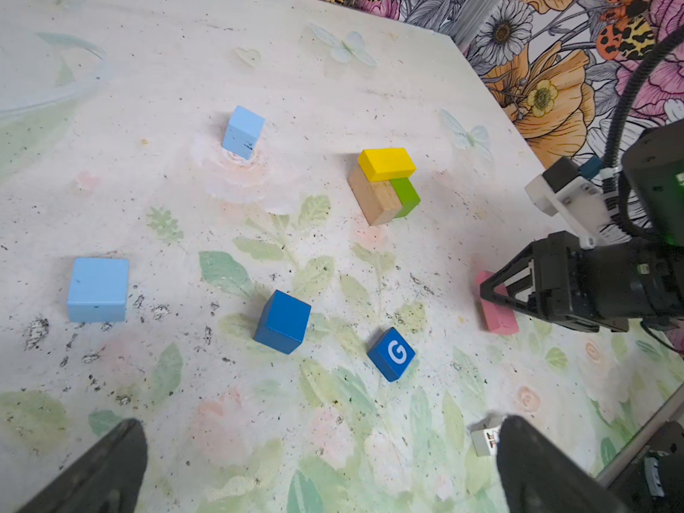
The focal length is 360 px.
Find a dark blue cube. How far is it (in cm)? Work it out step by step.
Position in the image: (285, 314)
Edge pixels: (262, 313), (305, 332)
Size in the image = √((305 − 262)² + (332 − 313)²) = 47 px
True size ≈ 3.4 cm
Depth = focal length × true size / size in the image = 360 × 3.4 / 47 = 26.0 cm
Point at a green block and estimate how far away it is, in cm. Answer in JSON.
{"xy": [403, 188], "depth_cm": 40.2}
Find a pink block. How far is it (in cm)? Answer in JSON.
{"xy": [500, 316], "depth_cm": 38.3}
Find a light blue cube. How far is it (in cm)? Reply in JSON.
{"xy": [98, 291], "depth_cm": 22.1}
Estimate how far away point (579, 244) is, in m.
0.314
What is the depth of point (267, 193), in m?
0.356
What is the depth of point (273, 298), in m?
0.271
